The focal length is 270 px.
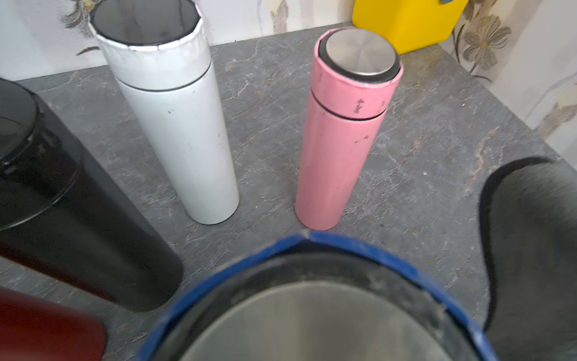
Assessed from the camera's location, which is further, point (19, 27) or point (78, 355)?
point (19, 27)

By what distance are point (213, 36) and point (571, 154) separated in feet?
2.473

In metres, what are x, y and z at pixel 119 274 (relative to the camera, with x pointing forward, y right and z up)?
(0.218, -0.123, -0.065)

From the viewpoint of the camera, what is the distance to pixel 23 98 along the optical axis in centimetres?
14.0

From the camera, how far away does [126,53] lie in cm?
16.7

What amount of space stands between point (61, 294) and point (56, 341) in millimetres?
97

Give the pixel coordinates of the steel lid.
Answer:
(317, 346)

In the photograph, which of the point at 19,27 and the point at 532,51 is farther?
the point at 532,51

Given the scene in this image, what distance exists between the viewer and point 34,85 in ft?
1.492

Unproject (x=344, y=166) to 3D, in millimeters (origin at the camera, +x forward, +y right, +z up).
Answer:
(234, 51, 12)

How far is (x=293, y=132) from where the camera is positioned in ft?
1.418

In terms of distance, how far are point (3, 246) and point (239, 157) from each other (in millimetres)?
268

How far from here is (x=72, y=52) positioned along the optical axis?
488mm

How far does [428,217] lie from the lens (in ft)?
1.198

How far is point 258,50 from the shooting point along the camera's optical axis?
1.766 ft

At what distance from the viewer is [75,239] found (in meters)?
0.169

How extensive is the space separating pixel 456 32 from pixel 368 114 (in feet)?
2.125

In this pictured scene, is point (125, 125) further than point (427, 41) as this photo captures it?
No
